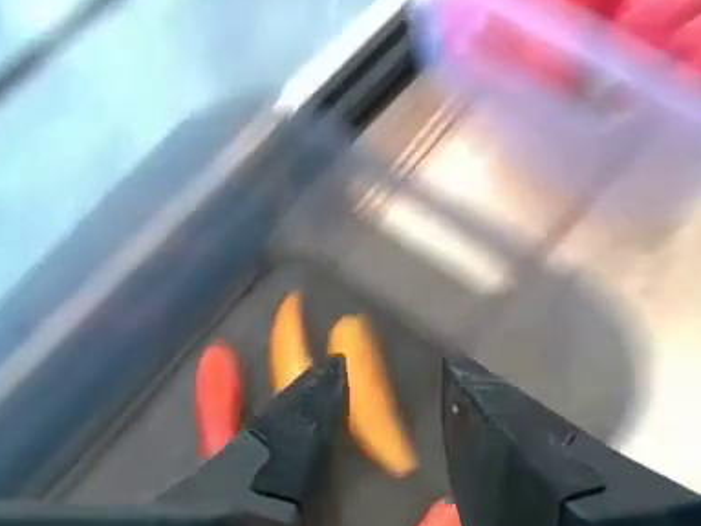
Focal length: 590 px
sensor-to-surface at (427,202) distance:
23.6 centimeters
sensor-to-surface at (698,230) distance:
21.9 centimeters
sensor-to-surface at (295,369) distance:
20.9 centimeters
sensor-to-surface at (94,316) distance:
20.8 centimeters
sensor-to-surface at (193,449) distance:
20.5 centimeters
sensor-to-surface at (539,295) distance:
21.5 centimeters
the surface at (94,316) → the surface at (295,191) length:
9.0 centimeters
